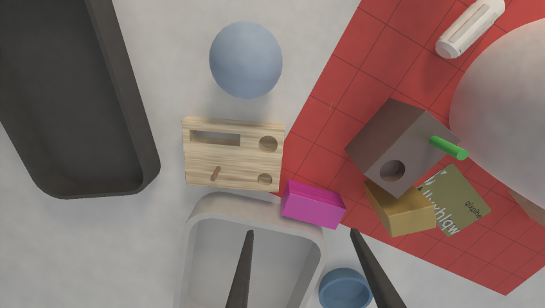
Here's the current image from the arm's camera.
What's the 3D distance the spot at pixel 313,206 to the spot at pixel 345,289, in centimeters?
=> 16.1 centimetres
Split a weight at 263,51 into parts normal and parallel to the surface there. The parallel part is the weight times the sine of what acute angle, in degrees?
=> 37 deg
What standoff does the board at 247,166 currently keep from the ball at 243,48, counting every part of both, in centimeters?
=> 2.7 centimetres
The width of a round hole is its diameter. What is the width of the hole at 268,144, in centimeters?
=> 1.8 centimetres
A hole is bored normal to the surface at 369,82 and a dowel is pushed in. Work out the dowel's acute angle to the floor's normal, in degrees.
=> 0 deg
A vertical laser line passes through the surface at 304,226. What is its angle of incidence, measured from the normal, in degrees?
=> 90 deg
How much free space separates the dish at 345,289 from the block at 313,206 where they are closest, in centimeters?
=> 8.3 centimetres
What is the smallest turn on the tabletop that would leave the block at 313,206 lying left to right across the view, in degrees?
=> 18 deg
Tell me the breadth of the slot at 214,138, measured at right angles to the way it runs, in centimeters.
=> 1.2 centimetres
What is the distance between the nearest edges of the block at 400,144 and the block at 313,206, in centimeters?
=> 4.3 centimetres
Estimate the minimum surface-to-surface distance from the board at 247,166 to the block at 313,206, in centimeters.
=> 0.8 centimetres
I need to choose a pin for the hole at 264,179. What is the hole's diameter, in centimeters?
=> 1.5 centimetres
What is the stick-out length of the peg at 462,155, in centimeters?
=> 2.9 centimetres
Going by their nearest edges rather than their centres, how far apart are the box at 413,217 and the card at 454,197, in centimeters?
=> 0.9 centimetres
